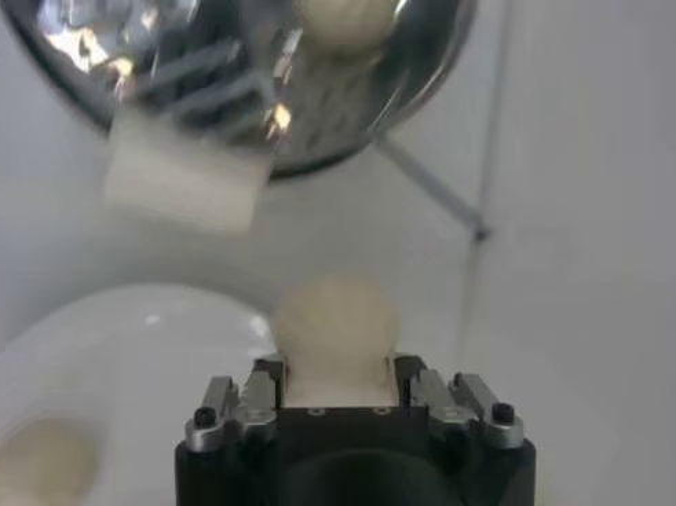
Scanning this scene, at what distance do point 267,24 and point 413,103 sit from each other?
118mm

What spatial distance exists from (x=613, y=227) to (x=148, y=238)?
23.56 inches

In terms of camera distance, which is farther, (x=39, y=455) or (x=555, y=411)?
(x=555, y=411)

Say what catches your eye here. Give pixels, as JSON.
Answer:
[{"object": "bun", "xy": [335, 330]}]

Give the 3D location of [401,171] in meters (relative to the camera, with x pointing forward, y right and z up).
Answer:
(0.518, 0.070, 0.092)

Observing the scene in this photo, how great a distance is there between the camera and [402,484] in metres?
0.125

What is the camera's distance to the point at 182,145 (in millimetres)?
237

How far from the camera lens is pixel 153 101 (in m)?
0.280

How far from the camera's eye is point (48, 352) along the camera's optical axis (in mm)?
363

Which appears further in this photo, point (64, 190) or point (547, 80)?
point (547, 80)

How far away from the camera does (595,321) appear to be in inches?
24.14

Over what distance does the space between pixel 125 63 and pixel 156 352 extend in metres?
0.244

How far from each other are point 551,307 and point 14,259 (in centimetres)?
59.1

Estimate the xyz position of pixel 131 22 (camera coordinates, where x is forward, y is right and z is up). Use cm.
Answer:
(27.8, -12.9, 14.4)

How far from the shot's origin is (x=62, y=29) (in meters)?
0.259

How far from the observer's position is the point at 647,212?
665mm

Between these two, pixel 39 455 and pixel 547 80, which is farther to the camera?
pixel 547 80

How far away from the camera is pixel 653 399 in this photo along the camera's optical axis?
25.30 inches
